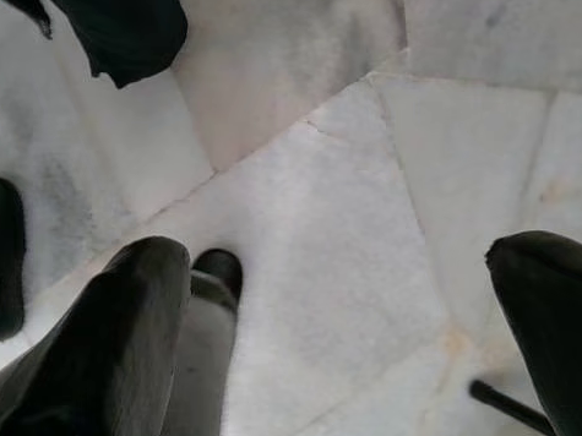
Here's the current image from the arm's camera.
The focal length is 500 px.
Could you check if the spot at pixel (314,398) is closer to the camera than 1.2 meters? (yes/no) yes
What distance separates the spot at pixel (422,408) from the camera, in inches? 25.8 inches.
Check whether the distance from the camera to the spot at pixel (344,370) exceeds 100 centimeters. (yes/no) no
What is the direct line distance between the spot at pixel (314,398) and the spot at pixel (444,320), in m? ~0.195 meters
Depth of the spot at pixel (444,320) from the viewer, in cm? 64.4 centimeters from the camera.
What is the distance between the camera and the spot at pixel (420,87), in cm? I'd say 61.1 centimeters.
